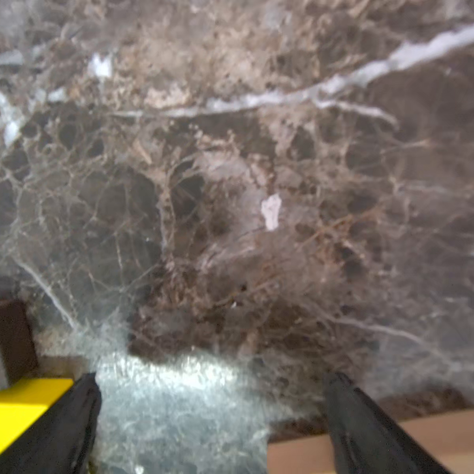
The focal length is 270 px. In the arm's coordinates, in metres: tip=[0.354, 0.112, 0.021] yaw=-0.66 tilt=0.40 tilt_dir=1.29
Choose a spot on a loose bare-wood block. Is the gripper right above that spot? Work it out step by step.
Loose bare-wood block: pixel (459, 441)
Where the gripper would land: (217, 375)
Gap right in the picture ~ 0.077 m
Gap up in the picture ~ -0.008 m
Picture right, in the arm's axes = (cos(yaw), sin(yaw)) = (cos(-0.66), sin(-0.66)) = (0.790, -0.613)
Picture up, in the arm's axes = (-sin(yaw), cos(yaw)) = (0.613, 0.790)
Move = gap right * picture right + gap up * picture up = 0.077 * (0.790, -0.613) + (-0.008) * (0.613, 0.790) = (0.056, -0.054) m
New position = tip + move = (0.354, 0.112) + (0.056, -0.054) = (0.410, 0.058) m
Distance to move = sqrt(0.056**2 + (-0.054)**2) = 0.078 m
Lined up (within 0.02 m)? 0.078 >= 0.02, so no
